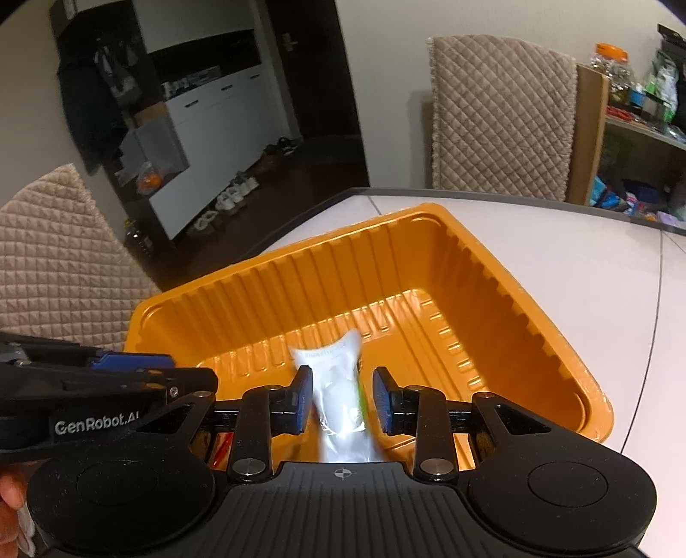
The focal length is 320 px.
viewer distance to the spot at column 516, row 387 = 172 mm.
range to the spot at column 295, row 332 = 267 mm.
measured depth of the spot at column 417, row 165 = 1194 mm.
the spot at column 495, row 143 distance to camera = 779 mm.
distance the spot at column 495, row 143 to the spot at column 417, row 165 = 447 mm.
the spot at column 598, row 282 z distance from camera = 242 mm.
the spot at column 150, row 121 z-depth = 1570 mm.
